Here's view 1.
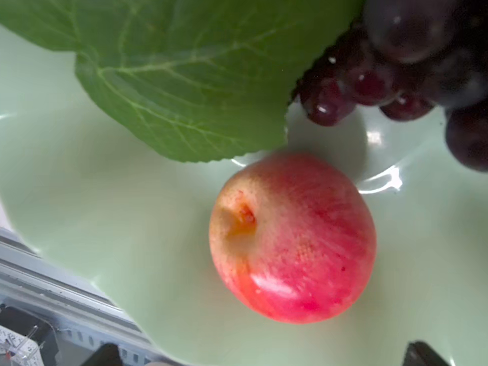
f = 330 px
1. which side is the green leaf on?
left
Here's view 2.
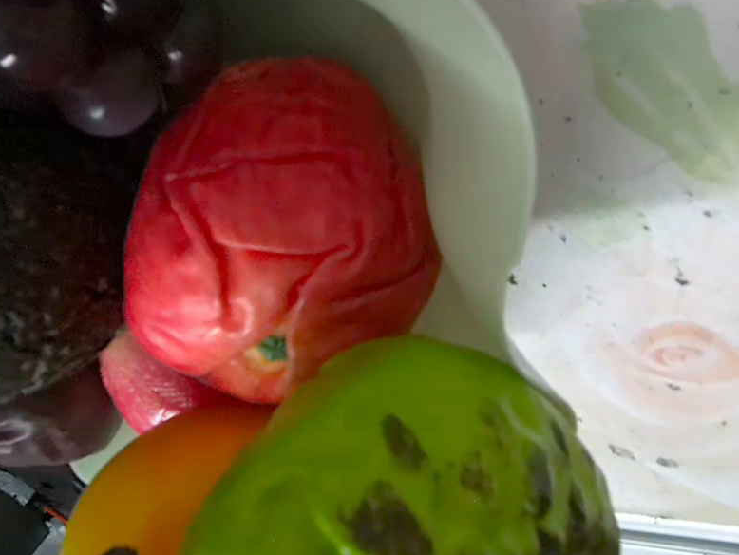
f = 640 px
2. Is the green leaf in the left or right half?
right
